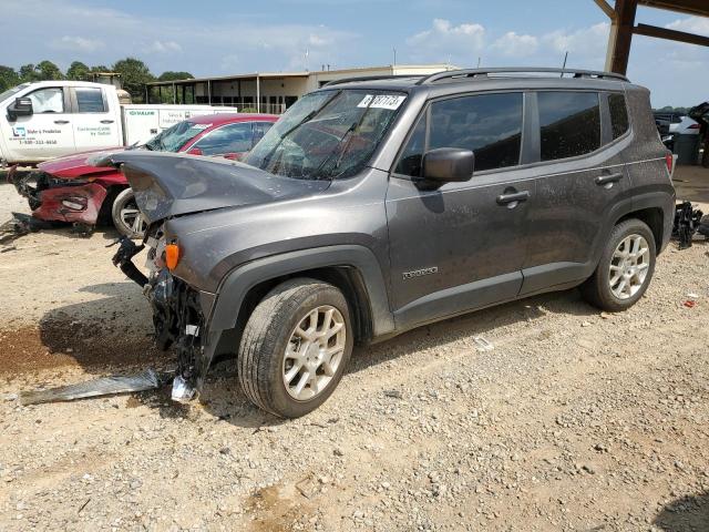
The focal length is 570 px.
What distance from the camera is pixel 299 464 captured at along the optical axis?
296 cm

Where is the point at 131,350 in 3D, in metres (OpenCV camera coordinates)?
(-1.65, 0.63, 4.19)

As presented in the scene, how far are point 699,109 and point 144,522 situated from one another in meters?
17.8

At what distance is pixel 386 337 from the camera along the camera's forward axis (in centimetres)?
364

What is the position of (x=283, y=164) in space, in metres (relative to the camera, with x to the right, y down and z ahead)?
(-0.49, -0.69, 3.88)

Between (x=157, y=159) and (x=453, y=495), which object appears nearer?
(x=453, y=495)

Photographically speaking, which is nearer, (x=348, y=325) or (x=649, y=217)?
(x=348, y=325)

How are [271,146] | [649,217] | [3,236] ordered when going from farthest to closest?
[3,236]
[649,217]
[271,146]

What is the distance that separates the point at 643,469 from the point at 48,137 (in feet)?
43.1

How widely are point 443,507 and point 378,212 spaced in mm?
1638

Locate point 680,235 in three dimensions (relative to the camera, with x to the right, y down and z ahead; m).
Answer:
(4.13, -0.39, 7.17)

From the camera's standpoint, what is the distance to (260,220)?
303 centimetres

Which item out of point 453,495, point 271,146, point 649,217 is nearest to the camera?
point 453,495

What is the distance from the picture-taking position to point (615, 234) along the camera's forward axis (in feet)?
15.3

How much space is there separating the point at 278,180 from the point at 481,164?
139 cm

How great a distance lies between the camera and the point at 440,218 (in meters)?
3.59

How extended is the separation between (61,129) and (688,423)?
1310 cm

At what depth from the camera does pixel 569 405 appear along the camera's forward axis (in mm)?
3523

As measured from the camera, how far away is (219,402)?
350 centimetres

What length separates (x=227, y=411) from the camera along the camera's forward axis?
341 cm

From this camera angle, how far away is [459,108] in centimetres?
374

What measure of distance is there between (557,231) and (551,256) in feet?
0.65

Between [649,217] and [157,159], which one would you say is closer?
[157,159]
